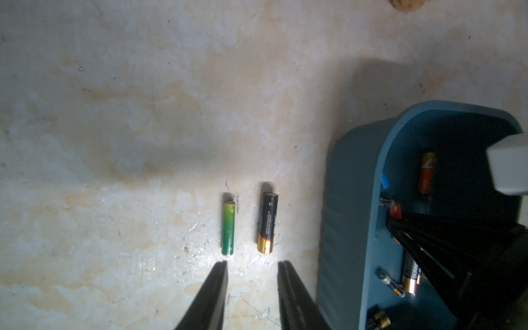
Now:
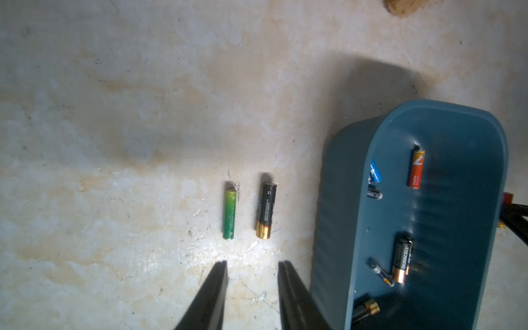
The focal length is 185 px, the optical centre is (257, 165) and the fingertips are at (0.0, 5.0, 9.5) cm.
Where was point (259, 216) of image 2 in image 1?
[260, 228]
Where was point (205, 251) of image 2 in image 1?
[203, 268]
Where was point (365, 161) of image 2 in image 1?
[375, 167]
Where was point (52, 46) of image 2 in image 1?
[30, 54]
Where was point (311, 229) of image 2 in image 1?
[316, 240]
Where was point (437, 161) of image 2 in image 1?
[449, 164]
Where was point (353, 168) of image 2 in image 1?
[362, 174]
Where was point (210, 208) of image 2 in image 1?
[207, 222]
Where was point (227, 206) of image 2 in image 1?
[226, 220]
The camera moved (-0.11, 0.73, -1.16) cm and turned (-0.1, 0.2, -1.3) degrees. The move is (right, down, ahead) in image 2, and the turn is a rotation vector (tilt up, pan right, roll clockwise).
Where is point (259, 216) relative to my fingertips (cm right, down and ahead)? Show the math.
Match in image 1: (260, 228)
Lens distortion: small
Corrected for the turn = (260, 228) rotated by (0.1, -0.2, 1.3) degrees = (258, 228)
Parallax in y = 228 - 216 = 12 px
Pixels from centre = 228 - 165 = 63 px
Depth = (focal length * move down - pixels from centre * move ahead) / parallax = (185 * 0.73 - 63 * (-1.16)) / 12 = (135.05 - (-73.08)) / 12 = 208.13 / 12 = 17.3 cm
Right of the camera: about 0.2 cm
Down from the camera: about 4.4 cm
From the fingertips = (right, down, depth) - fingertips = (0.2, 4.4, 17.3) - (0.0, 5.0, 9.5) = (0.2, -0.6, 7.8) cm
Between the fingers? no
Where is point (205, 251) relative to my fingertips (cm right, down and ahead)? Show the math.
Match in image 1: (203, 268)
Lens distortion: small
Corrected for the turn = (203, 268) rotated by (0.1, -0.2, 1.3) degrees = (200, 266)
Parallax in y = 266 - 251 = 15 px
Pixels from centre = 266 - 165 = 101 px
Depth = (focal length * move down - pixels from centre * move ahead) / parallax = (185 * 0.73 - 101 * (-1.16)) / 15 = (135.05 - (-117.16)) / 15 = 252.21 / 15 = 16.8 cm
Right of the camera: about -4.7 cm
Down from the camera: about 7.3 cm
From the fingertips = (right, down, depth) - fingertips = (-4.7, 7.3, 16.8) - (0.0, 5.0, 9.5) = (-4.7, 2.3, 7.3) cm
Between the fingers? no
